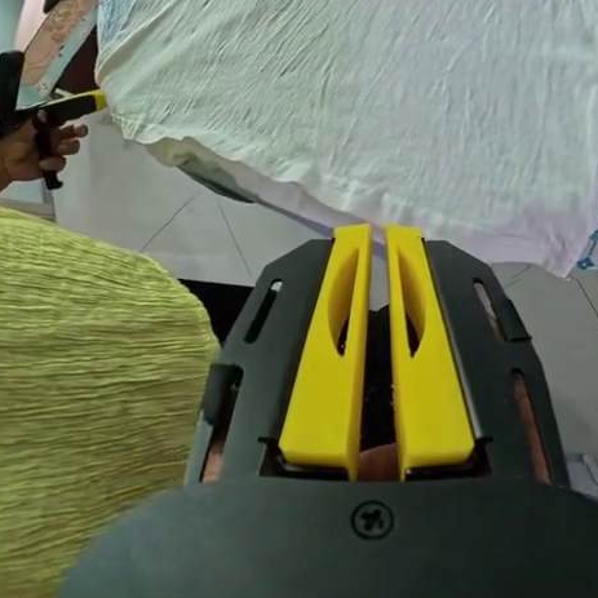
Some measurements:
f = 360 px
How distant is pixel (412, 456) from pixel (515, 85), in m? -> 0.276 m
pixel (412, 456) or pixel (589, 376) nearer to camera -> pixel (412, 456)
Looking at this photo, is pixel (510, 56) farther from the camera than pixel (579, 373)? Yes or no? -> no
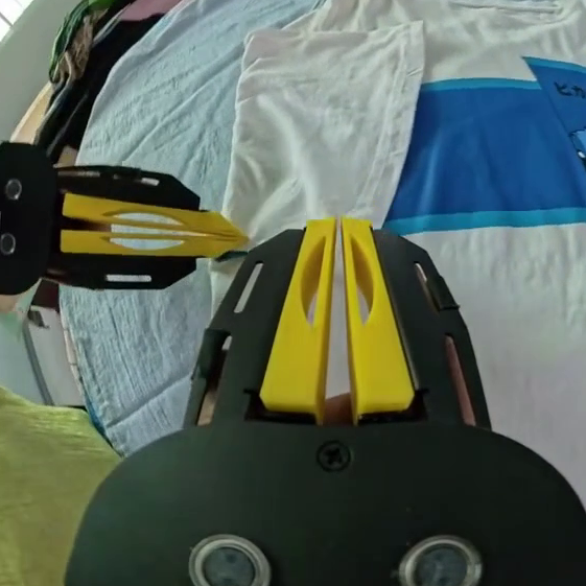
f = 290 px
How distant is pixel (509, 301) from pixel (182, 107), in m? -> 0.381 m
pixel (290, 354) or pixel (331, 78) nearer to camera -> pixel (290, 354)
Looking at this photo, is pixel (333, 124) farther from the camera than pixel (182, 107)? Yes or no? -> no
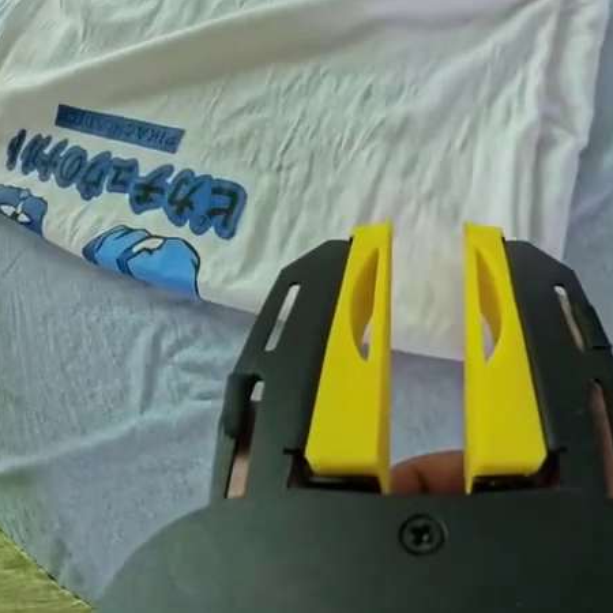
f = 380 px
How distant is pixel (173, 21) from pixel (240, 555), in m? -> 0.379 m
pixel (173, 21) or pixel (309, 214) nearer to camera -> pixel (309, 214)
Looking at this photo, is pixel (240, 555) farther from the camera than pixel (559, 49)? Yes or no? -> no
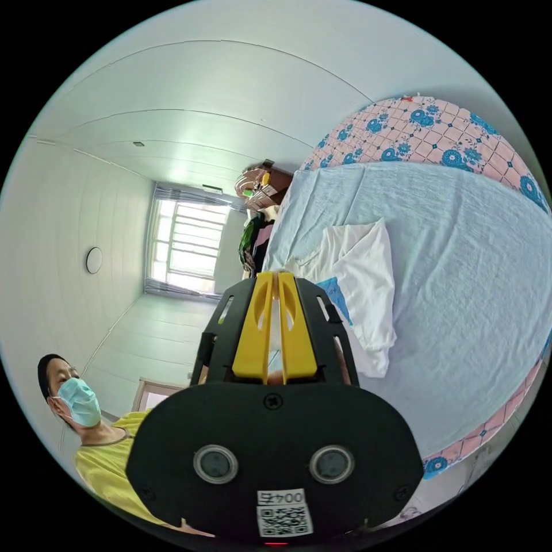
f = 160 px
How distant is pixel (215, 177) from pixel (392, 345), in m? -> 2.702 m
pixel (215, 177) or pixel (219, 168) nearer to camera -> pixel (219, 168)
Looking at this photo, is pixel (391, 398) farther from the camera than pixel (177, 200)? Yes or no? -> no
